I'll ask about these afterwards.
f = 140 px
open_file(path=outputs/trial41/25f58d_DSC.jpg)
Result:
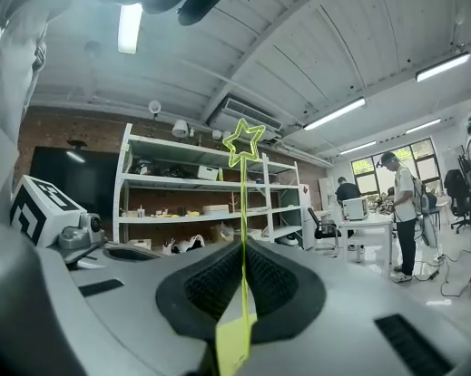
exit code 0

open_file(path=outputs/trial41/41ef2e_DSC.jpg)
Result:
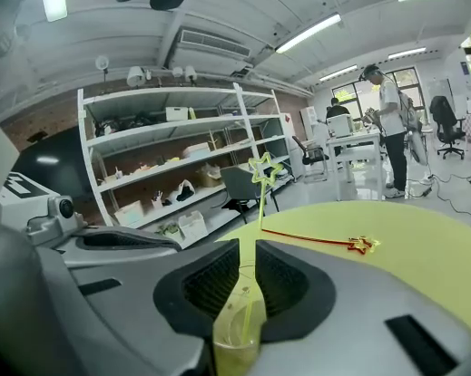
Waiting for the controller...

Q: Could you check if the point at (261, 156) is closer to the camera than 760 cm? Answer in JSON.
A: {"value": true}
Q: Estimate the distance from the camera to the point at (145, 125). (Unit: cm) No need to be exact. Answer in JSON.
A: {"value_cm": 121}
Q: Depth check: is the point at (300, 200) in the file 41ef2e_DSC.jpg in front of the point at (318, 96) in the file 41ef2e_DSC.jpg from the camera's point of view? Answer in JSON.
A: {"value": true}
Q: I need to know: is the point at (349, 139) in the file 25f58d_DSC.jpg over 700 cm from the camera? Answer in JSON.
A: {"value": false}
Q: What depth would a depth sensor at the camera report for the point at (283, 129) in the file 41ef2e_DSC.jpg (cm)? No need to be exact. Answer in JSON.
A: {"value_cm": 267}
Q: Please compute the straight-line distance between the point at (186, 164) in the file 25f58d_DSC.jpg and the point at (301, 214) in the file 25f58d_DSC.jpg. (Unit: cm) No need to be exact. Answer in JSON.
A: {"value_cm": 259}
